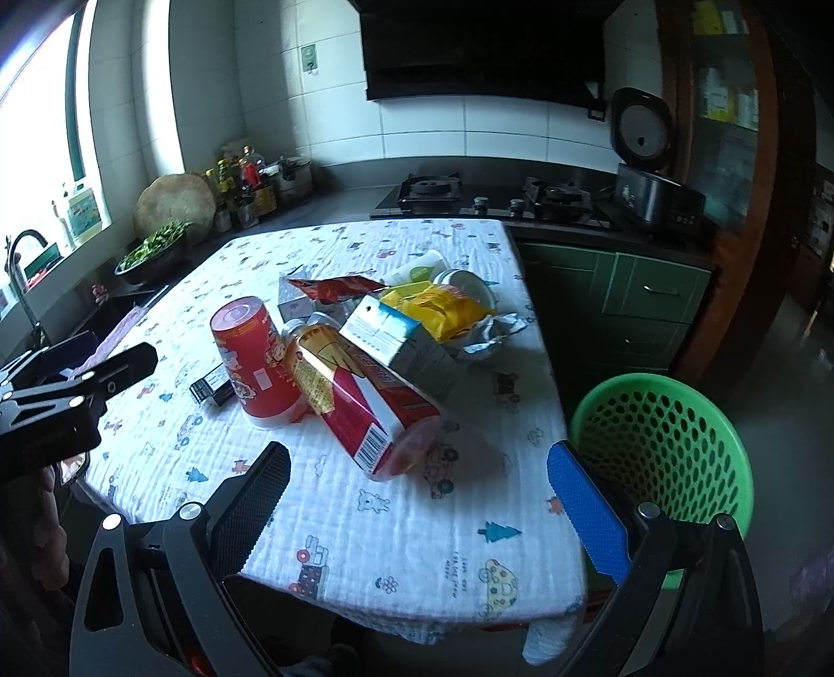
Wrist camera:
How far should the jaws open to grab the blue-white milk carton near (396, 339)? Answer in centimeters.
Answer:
3.8 cm
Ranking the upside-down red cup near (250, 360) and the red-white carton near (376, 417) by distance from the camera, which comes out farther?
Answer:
the upside-down red cup
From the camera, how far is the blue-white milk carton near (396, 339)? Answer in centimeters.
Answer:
23.2 cm
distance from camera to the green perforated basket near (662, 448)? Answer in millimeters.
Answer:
355 mm
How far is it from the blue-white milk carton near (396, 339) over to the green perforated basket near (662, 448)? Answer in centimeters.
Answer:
42.5 cm
